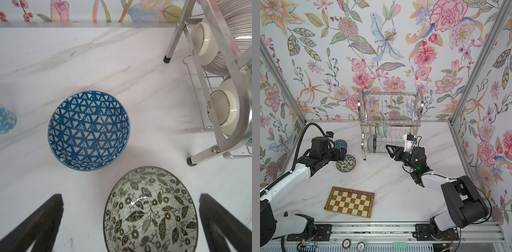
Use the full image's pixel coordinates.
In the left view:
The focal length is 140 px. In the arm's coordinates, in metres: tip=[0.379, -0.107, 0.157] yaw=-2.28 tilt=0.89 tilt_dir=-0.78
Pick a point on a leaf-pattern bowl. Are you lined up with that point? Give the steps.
Leaf-pattern bowl: pixel (150, 211)
Going straight down, the gripper lands at: (123, 196)
Error right in the picture ≈ 0.044 m
Error up in the picture ≈ -0.022 m
Picture right, in the arm's axes = (cos(yaw), sin(yaw)) = (cos(-2.28), sin(-2.28)) = (-0.651, -0.759)
Picture up, in the arm's axes = (-sin(yaw), cos(yaw)) = (0.759, -0.651)
Move = error right × picture right + error up × picture up = 0.044 × (-0.651, -0.759) + (-0.022) × (0.759, -0.651) = (-0.045, -0.019) m
Target = tip + move = (0.379, -0.107) + (-0.045, -0.019) = (0.334, -0.126) m
Length of the move = √((-0.045)² + (-0.019)²) = 0.049 m
Lined up (within 0.02 m)? 0.049 ≥ 0.02, so no
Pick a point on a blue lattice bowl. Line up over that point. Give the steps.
Blue lattice bowl: pixel (88, 130)
Going straight down, the gripper lands at: (123, 196)
Error right in the picture ≈ -0.063 m
Error up in the picture ≈ 0.099 m
Picture right, in the arm's axes = (cos(yaw), sin(yaw)) = (cos(-2.28), sin(-2.28)) = (-0.651, -0.759)
Picture up, in the arm's axes = (-sin(yaw), cos(yaw)) = (0.759, -0.651)
Move = error right × picture right + error up × picture up = -0.063 × (-0.651, -0.759) + 0.099 × (0.759, -0.651) = (0.116, -0.017) m
Target = tip + move = (0.379, -0.107) + (0.116, -0.017) = (0.495, -0.124) m
Length of the move = √(0.116² + (-0.017)²) = 0.117 m
Already lined up (within 0.02 m)? 0.117 ≥ 0.02, so no
